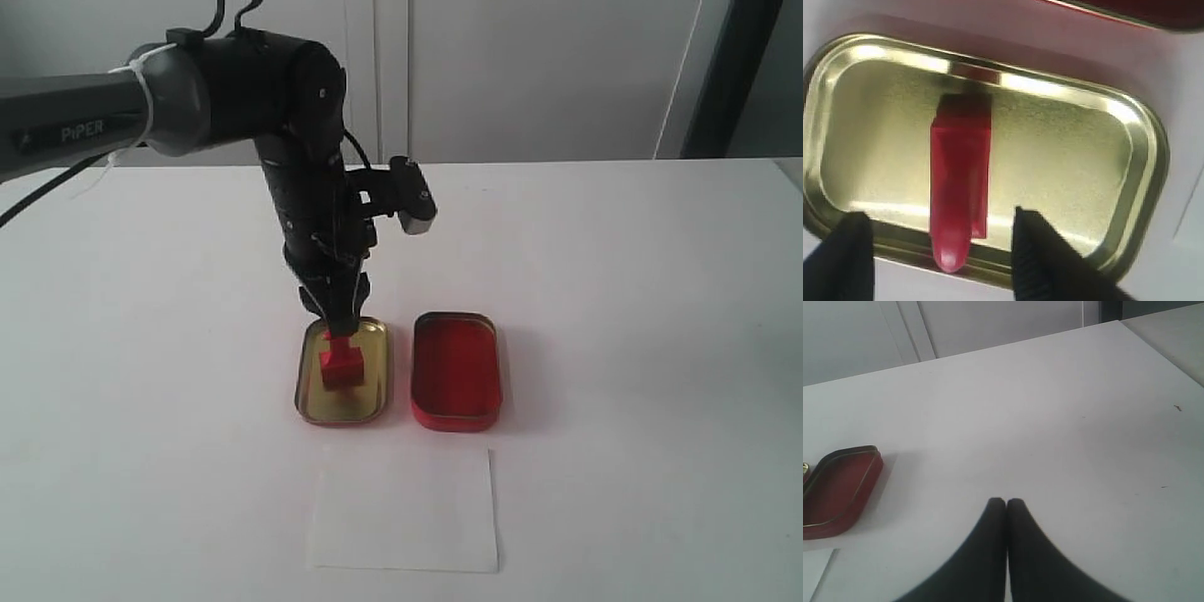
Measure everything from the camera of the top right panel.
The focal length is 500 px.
Give me the depth of the red stamp seen at <962, 160>. -> 16.7 centimetres
To pick up the red stamp seen at <962, 160>, how wide is it across? -> 1.9 centimetres
